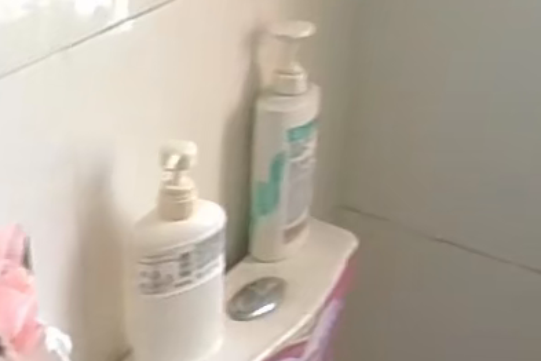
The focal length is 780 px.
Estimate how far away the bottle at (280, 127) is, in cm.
87.2
